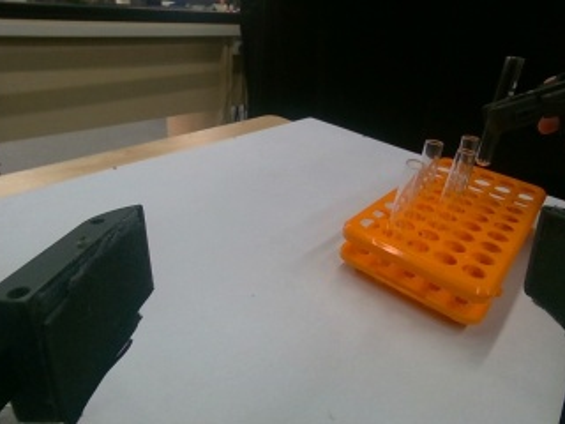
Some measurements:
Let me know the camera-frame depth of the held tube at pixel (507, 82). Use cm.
Depth: 33.9 centimetres.
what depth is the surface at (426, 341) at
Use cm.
I'd estimate 28.1 centimetres.
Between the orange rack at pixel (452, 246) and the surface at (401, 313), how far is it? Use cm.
About 7.1 centimetres, straight-line.
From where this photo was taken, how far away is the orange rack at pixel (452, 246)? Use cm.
I'd say 31.3 centimetres.
